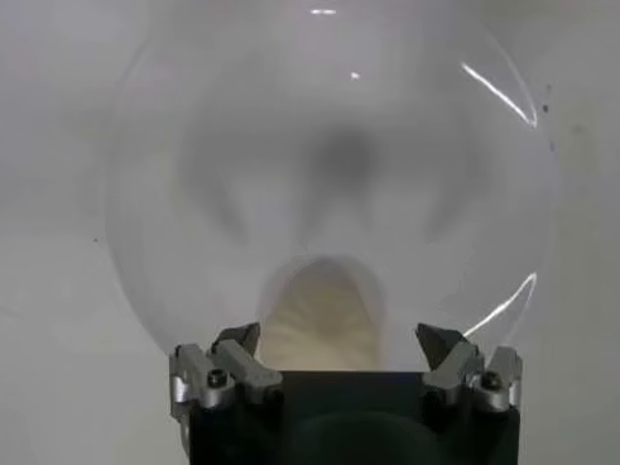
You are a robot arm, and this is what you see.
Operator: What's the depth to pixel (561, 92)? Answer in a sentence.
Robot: In camera coordinates, pixel (561, 92) has a depth of 0.326 metres.
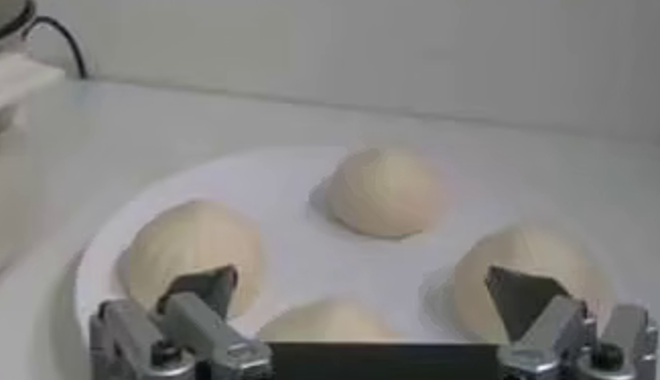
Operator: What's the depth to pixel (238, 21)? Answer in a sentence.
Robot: In camera coordinates, pixel (238, 21) has a depth of 0.683 metres.
